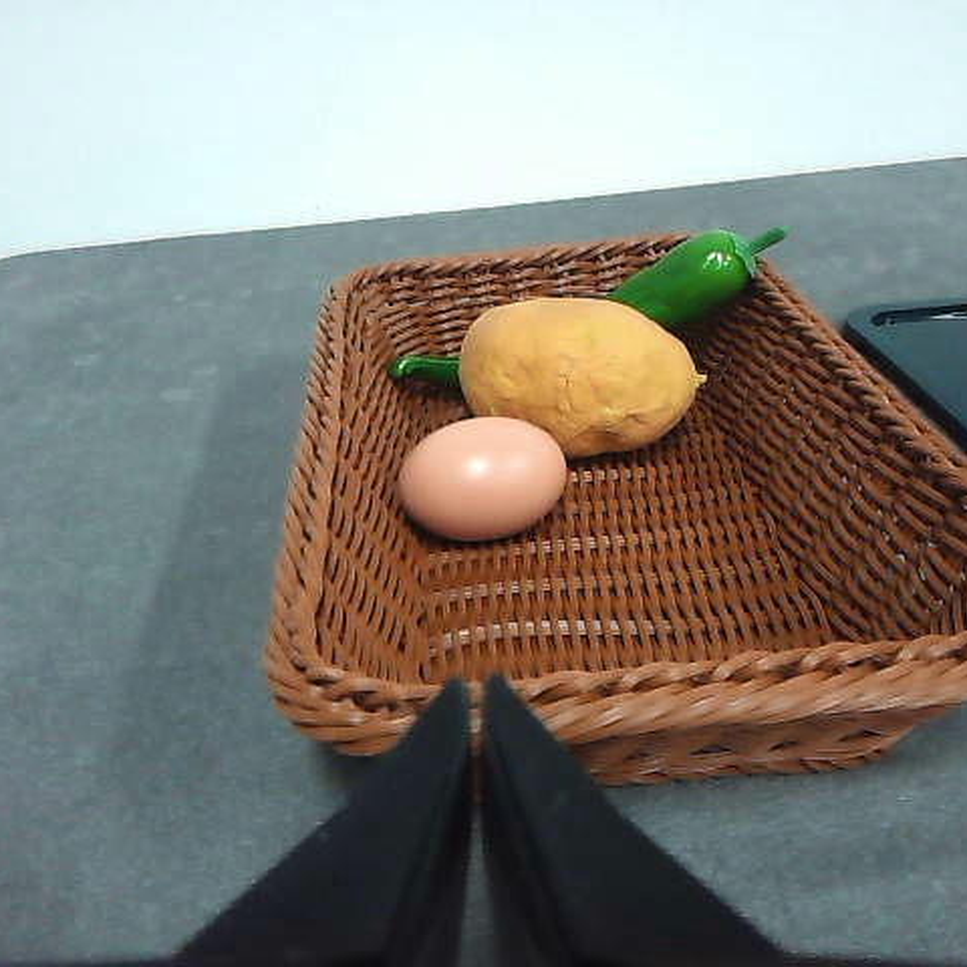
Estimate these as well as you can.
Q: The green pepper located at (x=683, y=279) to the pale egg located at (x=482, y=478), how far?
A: 14.4 centimeters
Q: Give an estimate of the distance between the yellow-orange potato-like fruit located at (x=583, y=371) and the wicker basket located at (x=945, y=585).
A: 14.2 centimeters
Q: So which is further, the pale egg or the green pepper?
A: the green pepper
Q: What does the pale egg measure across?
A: 5.8 centimeters
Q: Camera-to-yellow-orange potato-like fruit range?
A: 33.6 centimeters
